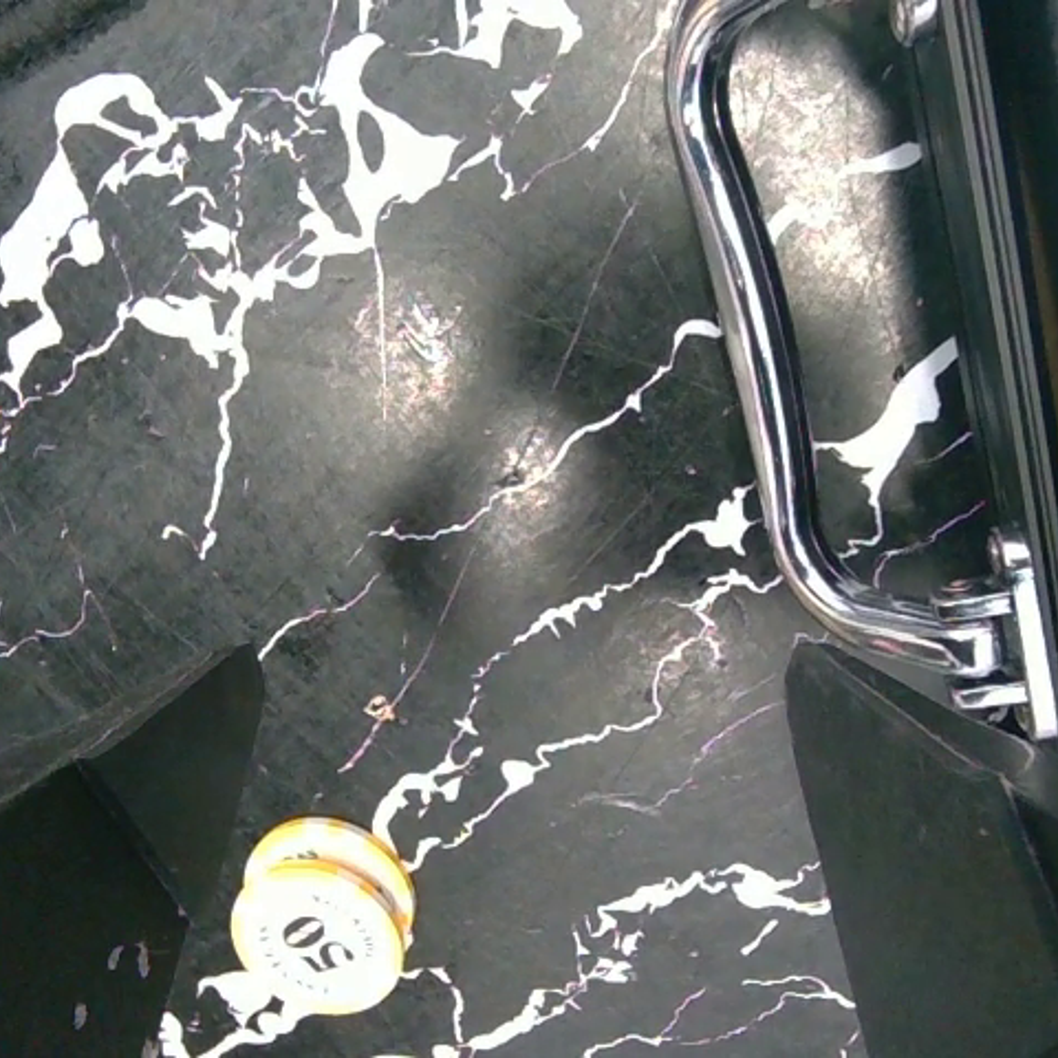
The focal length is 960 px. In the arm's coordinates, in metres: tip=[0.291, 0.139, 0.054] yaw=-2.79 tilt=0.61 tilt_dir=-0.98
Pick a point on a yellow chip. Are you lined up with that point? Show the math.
Yellow chip: pixel (314, 920)
Where the gripper would land if lowered vertically: (553, 579)
Gap right in the image ~ -0.052 m
Gap up in the image ~ -0.080 m
Image right, in the arm's axes = (cos(yaw), sin(yaw)) = (cos(-2.79), sin(-2.79)) = (-0.939, -0.344)
Image up, in the arm's axes = (-sin(yaw), cos(yaw)) = (0.344, -0.939)
Move = gap right * image right + gap up * image up = -0.052 * (-0.939, -0.344) + (-0.080) * (0.344, -0.939) = (0.021, 0.093) m
Target = tip + move = (0.291, 0.139) + (0.021, 0.093) = (0.312, 0.232) m
Distance to move = sqrt(0.021**2 + 0.093**2) = 0.095 m
Lined up (within 0.02 m)? 0.095 >= 0.02, so no
